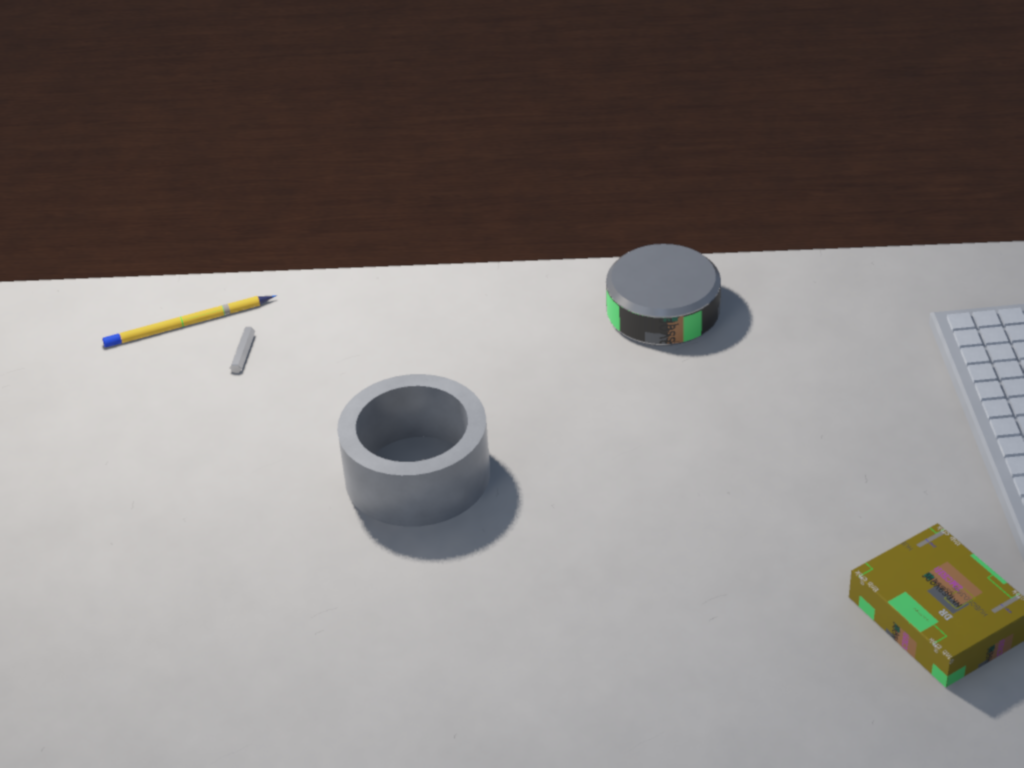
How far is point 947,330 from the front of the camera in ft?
4.579

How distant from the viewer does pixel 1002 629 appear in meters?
1.167

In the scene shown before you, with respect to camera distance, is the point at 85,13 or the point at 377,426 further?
the point at 85,13

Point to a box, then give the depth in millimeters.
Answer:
(940, 603), 1184 millimeters

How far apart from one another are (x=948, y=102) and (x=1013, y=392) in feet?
5.675

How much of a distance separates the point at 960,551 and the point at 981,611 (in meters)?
0.051

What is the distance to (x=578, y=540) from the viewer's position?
1.276 metres

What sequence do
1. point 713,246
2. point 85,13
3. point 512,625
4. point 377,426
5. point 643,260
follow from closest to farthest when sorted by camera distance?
point 512,625
point 377,426
point 643,260
point 713,246
point 85,13

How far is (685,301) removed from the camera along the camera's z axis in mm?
1402

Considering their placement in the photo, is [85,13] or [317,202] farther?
[85,13]

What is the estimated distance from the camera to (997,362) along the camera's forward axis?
136.7 centimetres

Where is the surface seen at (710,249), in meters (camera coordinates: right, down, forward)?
(0.281, -0.190, 2.732)

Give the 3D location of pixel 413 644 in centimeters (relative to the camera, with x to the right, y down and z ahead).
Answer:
(-6.2, 16.4, 121.5)

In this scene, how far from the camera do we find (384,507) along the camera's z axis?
50.64 inches

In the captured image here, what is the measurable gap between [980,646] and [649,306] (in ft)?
1.206

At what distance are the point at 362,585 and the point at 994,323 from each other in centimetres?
49.8

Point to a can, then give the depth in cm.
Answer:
(663,294), 140.9 cm

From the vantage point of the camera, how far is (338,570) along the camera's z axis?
1.266 metres

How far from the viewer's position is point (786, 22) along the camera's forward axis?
125.09 inches
